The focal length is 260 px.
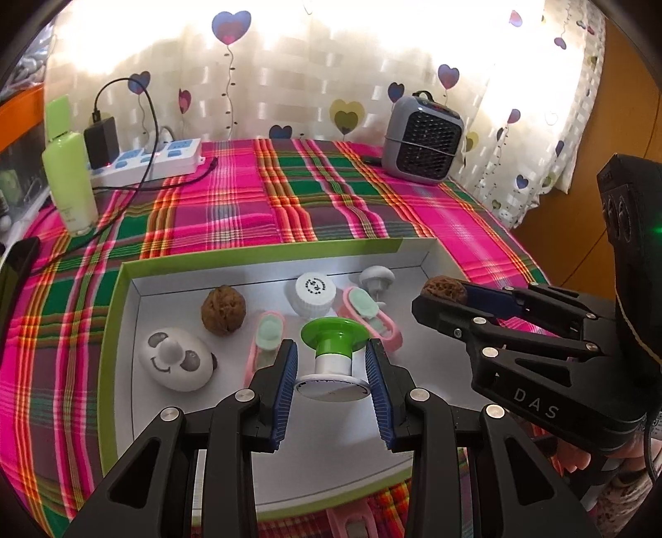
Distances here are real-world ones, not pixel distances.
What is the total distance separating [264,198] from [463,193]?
34.4 cm

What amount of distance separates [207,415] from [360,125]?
521mm

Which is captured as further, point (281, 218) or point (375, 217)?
point (375, 217)

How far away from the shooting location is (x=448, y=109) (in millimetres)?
279

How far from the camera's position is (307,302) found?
153mm

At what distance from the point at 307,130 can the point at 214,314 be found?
0.42 metres

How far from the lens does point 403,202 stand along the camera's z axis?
0.994 feet

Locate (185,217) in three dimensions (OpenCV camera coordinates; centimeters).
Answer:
(-13.8, -6.0, 20.9)

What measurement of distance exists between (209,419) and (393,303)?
153 mm

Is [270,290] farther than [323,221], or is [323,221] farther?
[323,221]

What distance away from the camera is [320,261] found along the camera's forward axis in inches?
7.01

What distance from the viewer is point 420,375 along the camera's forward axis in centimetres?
15.5

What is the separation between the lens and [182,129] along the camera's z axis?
32.7cm

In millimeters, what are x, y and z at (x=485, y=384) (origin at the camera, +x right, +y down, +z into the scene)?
(59, 39, 78)

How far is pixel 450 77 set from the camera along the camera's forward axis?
384mm

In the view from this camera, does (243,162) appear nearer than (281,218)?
No

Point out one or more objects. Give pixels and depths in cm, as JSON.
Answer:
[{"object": "green-capped stopper", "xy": [333, 347], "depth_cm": 10.9}]

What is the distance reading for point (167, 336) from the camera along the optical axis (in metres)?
0.12
